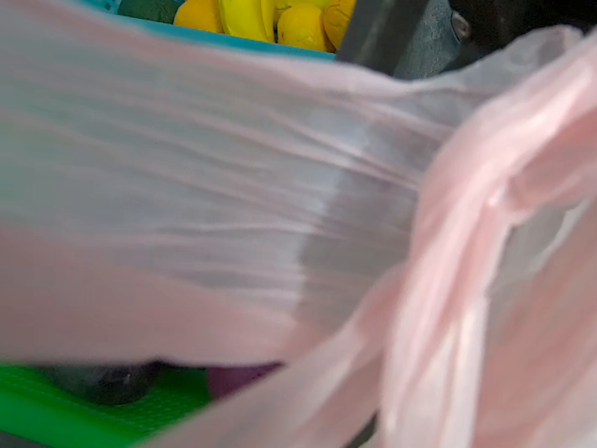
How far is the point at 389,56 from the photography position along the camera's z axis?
7.0cm

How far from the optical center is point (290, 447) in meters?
0.095

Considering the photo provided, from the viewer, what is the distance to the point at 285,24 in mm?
413

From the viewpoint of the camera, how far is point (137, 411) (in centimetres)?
32.5

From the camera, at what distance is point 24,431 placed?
0.312 meters

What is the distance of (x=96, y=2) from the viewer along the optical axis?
0.486 metres

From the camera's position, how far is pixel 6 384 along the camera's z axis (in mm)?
351

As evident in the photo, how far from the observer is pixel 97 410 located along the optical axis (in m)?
0.320
